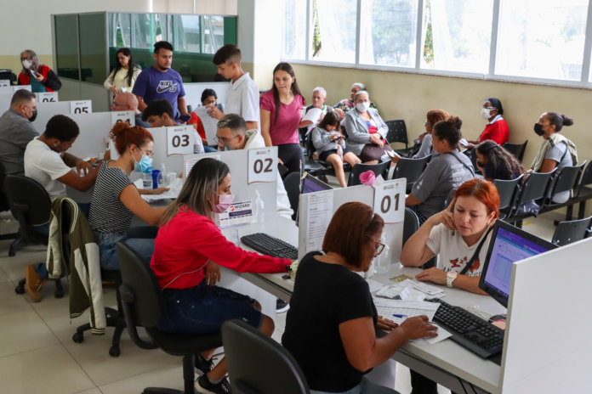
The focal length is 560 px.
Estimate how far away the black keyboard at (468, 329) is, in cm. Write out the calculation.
Edge pixels: (435, 312), (502, 348)
True size ~ 25.1 cm
Size in pixels = sqrt((502 - 435)**2 + (348 - 312)**2) = 76 px
Depth = focal length * true size / size in pixels = 560 * 25.1 / 76 = 184.9 cm
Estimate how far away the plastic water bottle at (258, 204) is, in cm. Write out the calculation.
Edge pixels: (258, 189), (256, 223)
True size ~ 18.4 cm
Size in pixels = sqrt((258 - 256)**2 + (223 - 189)**2) = 34 px
Depth = focal length * true size / size in pixels = 560 * 18.4 / 34 = 303.1 cm
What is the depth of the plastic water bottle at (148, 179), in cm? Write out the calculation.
Edge pixels: (149, 166), (150, 189)
True size ~ 15.6 cm
Size in pixels = sqrt((150 - 149)**2 + (189 - 166)**2) = 23 px
Depth = focal length * true size / size in pixels = 560 * 15.6 / 23 = 379.8 cm
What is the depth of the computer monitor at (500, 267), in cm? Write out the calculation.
Edge pixels: (535, 235), (503, 306)
True size ~ 27.4 cm
Size in pixels = sqrt((535 - 503)**2 + (306 - 235)**2) = 78 px
Depth = focal length * true size / size in pixels = 560 * 27.4 / 78 = 196.7 cm
